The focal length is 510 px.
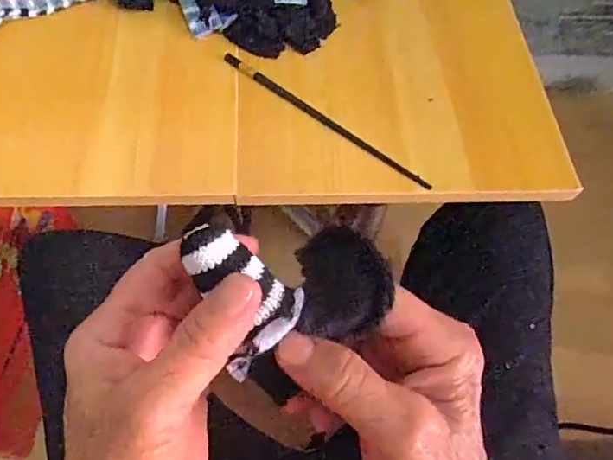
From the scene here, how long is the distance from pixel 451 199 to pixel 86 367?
345mm

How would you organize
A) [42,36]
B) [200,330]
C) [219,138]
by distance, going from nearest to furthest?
[200,330]
[219,138]
[42,36]

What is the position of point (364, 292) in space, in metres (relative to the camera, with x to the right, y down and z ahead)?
(0.022, 0.024, 0.198)

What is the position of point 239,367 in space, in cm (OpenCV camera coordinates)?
(-2.6, 5.4, 20.1)

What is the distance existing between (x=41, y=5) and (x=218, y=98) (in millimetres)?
235

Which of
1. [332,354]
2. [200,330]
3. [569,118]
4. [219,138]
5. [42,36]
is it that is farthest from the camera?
[569,118]

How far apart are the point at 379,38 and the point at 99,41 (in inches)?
11.63

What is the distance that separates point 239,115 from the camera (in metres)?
0.48

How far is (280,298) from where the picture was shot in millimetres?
197

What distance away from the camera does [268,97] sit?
19.28 inches

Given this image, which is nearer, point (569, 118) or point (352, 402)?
point (352, 402)

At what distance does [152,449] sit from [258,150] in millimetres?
324

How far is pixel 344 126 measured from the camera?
483mm

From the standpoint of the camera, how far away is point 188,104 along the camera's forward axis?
1.576ft

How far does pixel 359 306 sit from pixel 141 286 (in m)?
0.09

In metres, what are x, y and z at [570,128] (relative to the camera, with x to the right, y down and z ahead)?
(0.713, -0.276, 1.438)

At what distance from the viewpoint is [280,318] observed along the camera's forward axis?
19.4 cm

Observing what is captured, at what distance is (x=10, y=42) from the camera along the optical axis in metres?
0.50

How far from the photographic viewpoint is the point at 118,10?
54.3 cm

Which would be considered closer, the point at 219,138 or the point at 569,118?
the point at 219,138

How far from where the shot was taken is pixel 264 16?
51.5 centimetres

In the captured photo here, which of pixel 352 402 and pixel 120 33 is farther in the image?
pixel 120 33

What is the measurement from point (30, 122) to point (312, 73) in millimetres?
272
